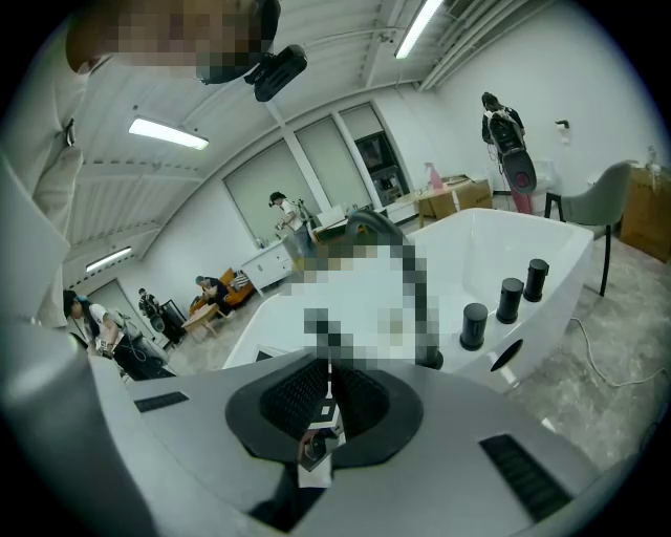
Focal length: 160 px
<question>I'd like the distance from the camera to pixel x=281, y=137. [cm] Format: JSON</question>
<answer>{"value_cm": 234.4}</answer>
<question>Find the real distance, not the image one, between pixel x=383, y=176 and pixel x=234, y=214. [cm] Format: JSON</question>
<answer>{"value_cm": 302.8}</answer>
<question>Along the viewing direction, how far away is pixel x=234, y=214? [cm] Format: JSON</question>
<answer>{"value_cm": 276.5}</answer>
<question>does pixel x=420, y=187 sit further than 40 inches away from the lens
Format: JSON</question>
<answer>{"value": true}</answer>
